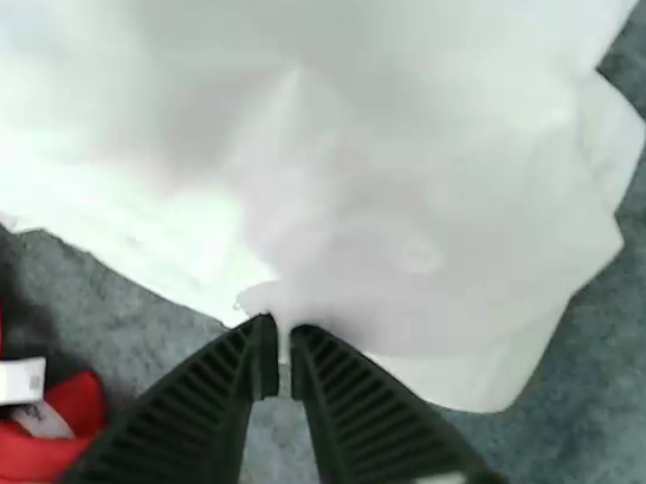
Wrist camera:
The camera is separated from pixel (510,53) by 14.4 centimeters.
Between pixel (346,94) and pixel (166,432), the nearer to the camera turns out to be pixel (166,432).
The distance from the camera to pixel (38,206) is 14.2 centimeters.
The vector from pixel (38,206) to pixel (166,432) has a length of 8.4 centimeters.
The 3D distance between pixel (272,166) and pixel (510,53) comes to 7.0 centimeters.
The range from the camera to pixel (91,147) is 13.0 centimeters.
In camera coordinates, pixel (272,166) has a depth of 14.1 centimeters.
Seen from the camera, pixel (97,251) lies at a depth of 16.1 centimeters.
